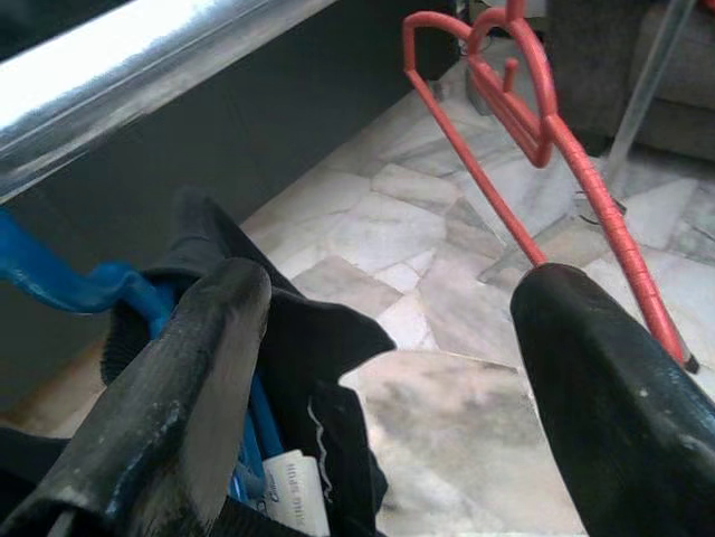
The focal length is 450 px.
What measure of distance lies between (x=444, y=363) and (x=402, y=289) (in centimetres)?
21.3

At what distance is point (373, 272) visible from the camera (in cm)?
109.0

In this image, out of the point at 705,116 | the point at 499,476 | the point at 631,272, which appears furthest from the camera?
the point at 705,116

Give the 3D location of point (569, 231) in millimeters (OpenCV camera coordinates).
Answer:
(490, -94, 1021)

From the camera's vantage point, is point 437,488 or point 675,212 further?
point 675,212

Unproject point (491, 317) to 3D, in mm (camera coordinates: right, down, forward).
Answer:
(282, 95, 934)

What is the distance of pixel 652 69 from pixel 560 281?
64.0cm

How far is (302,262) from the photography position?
3.833 feet

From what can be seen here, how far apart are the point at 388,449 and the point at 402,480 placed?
0.196 feet

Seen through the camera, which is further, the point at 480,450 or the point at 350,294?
the point at 350,294

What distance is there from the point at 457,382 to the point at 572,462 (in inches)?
32.23

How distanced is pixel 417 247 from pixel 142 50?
1022 mm

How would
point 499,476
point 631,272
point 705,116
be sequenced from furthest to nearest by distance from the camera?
point 705,116 → point 499,476 → point 631,272

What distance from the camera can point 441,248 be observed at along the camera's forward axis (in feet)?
3.57

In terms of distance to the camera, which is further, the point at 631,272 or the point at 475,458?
the point at 475,458

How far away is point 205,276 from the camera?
87 mm

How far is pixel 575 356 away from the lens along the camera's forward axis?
0.239ft

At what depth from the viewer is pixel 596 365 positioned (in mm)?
67

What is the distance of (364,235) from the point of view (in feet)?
3.88

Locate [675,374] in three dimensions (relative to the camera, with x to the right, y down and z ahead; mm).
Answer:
(44, 14, 61)

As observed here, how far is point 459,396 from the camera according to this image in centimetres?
83.7

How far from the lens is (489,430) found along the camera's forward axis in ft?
2.58

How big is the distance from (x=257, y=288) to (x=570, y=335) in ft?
0.20
